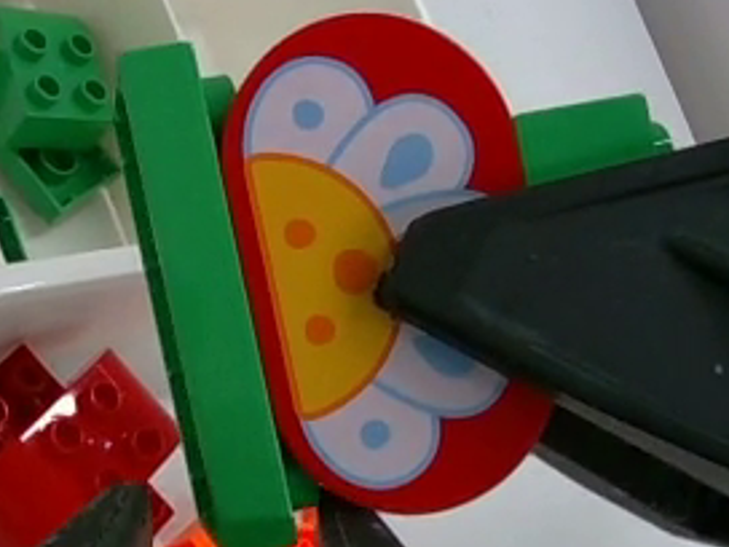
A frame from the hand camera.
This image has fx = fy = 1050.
**What depth does the camera see the surface at column 277, row 524 at? Roughly is fine. Use a full sentence.**
The scene depth at the surface at column 277, row 524 is 13 centimetres.

**camera to the surface at column 649, row 416 distance pls
Roughly is fine. Use a full sentence.**
Relative to the camera, the surface at column 649, row 416 sits at a depth of 13 centimetres.

**Going by depth from the camera, is the surface at column 392, row 478 the nearer one relative to the surface at column 633, row 63?**
yes

**Estimate the distance between the camera and the surface at column 387, row 105. Roughly is fine. Use a full sentence.**
The camera is separated from the surface at column 387, row 105 by 14 centimetres.

